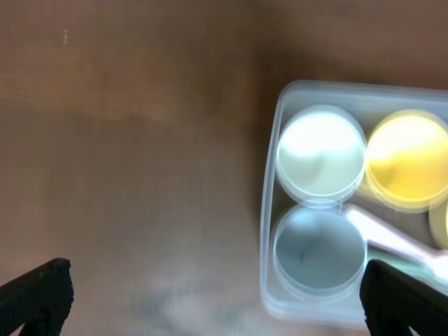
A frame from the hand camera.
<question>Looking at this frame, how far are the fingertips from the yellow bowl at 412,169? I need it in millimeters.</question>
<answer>269 millimetres away.</answer>
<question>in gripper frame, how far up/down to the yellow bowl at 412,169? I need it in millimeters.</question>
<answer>Move the gripper 53 millimetres down.</answer>
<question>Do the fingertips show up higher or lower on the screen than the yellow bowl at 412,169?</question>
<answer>The fingertips are lower in the shot.</answer>
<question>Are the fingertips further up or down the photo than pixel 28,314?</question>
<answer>The fingertips are further up in the photo.</answer>
